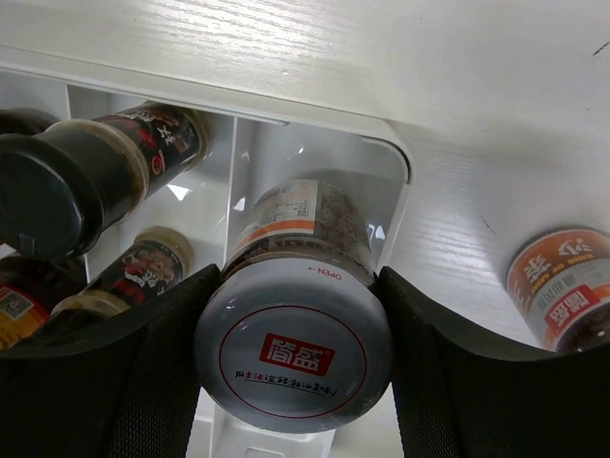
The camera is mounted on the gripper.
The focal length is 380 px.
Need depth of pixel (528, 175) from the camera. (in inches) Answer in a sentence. Pixel (528, 175) has a depth from the camera of 7.8 in.
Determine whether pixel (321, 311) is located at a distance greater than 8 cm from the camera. Yes.
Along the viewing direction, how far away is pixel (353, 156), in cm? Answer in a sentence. The camera is separated from pixel (353, 156) by 20.1 cm.
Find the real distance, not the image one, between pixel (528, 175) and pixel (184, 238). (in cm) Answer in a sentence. The distance of pixel (528, 175) from pixel (184, 238) is about 20.2 cm.
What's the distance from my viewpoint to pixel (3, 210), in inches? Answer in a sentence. The distance between the lens and pixel (3, 210) is 4.4 in.
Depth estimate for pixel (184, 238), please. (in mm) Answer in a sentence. The estimated depth of pixel (184, 238) from the camera is 233 mm.
